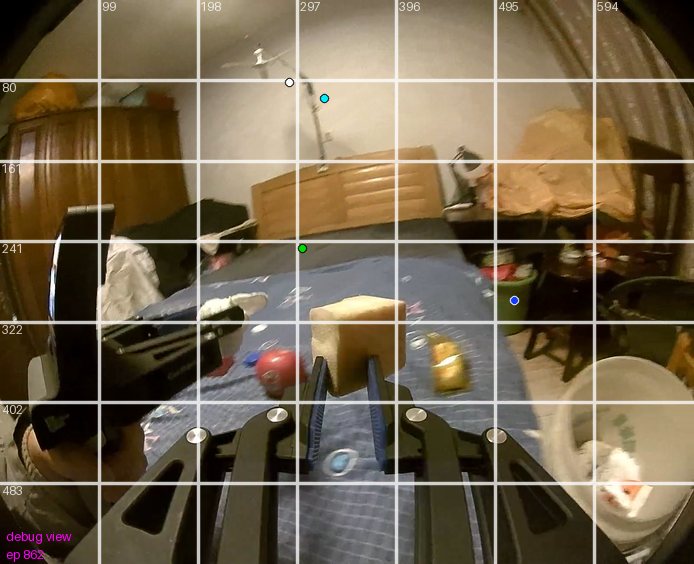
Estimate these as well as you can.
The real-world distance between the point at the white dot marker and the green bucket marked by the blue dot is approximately 2278 mm.
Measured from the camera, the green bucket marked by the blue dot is 1106 mm away.
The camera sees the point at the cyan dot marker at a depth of 1666 mm.
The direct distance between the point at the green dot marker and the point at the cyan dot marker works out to 1258 mm.
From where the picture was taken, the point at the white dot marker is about 1654 mm away.
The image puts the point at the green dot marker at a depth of 1621 mm.
